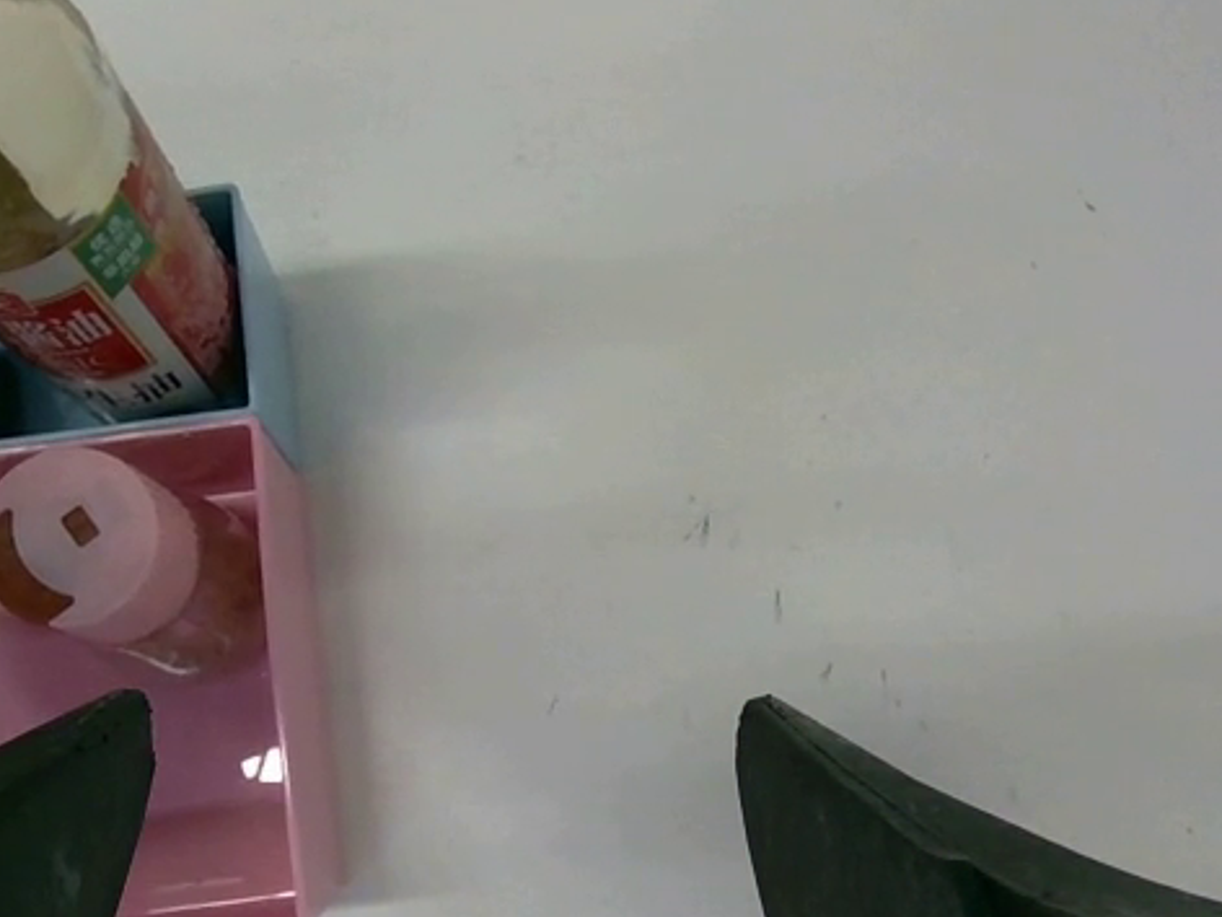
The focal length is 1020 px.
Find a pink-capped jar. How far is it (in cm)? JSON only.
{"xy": [97, 555], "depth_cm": 25.2}
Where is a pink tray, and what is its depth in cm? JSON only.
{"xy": [239, 856], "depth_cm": 34.7}
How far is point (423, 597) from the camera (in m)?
0.362
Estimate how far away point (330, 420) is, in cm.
37.3
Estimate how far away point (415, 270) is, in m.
0.381
